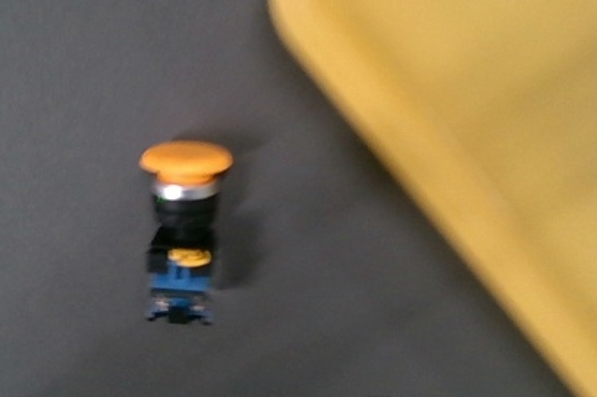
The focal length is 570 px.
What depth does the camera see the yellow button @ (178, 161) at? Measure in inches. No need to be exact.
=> 9 inches.
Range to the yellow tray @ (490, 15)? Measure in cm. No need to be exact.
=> 24 centimeters.
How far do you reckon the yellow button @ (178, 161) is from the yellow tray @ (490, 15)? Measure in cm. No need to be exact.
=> 15 centimeters.
